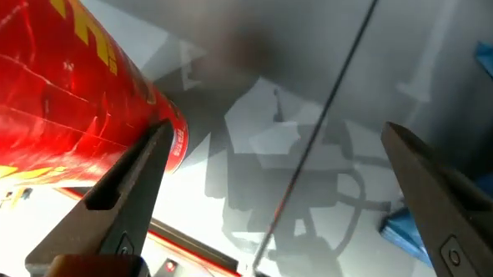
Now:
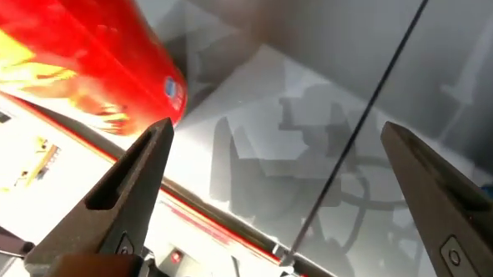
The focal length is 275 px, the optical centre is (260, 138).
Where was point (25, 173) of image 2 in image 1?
[10, 193]
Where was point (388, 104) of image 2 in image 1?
[343, 108]
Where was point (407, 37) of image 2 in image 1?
[360, 37]
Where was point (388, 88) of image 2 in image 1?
[343, 92]
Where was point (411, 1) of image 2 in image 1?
[363, 0]
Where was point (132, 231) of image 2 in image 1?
on the gripper
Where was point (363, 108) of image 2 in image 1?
[319, 112]
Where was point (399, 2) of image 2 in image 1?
[350, 2]
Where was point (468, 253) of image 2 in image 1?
on the gripper
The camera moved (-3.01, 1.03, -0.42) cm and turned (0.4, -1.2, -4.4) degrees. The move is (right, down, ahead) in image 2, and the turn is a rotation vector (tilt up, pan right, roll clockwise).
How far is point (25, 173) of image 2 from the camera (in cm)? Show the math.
In image 1: (10, 193)
Lens distortion: small
Without the rotation = (10, 193) rotated by (-0.4, 1.2, 4.4) degrees = (17, 175)
Shift in x = 17 - 25 = -8 px, too small to triangulate
Depth by eye ~ 108.4 cm
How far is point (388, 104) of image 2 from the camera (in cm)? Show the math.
In image 1: (343, 108)
Lens distortion: small
Without the rotation = (343, 108) rotated by (-0.4, 1.2, 4.4) degrees = (351, 116)
Shift in x = 351 - 388 = -37 px
Pixels from centre = 351 - 260 = 91 px
Depth = (focal length * move right - pixels from centre * move ahead) / shift = (275 * (-3.01) - 91 * (-0.42)) / (-37) = (-827.75 - (-38.22)) / (-37) = -789.53 / (-37) = 21.3 cm
